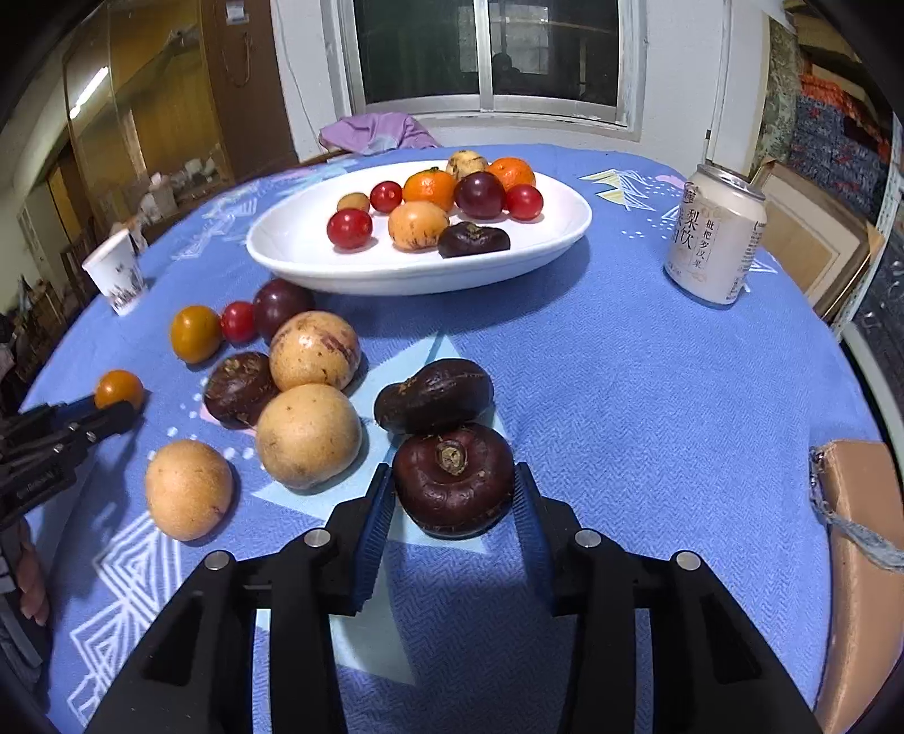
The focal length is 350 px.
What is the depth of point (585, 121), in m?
0.973
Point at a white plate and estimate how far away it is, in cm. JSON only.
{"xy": [287, 240], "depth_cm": 23.7}
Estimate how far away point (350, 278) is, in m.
0.151
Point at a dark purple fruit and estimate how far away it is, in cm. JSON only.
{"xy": [478, 192], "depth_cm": 23.4}
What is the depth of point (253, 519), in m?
0.122
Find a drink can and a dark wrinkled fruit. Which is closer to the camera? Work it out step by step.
Drink can: pixel (720, 225), depth ≈ 15.1 cm
Dark wrinkled fruit: pixel (450, 390), depth ≈ 11.5 cm
Comparison: 11.5 < 15.1
Answer: dark wrinkled fruit
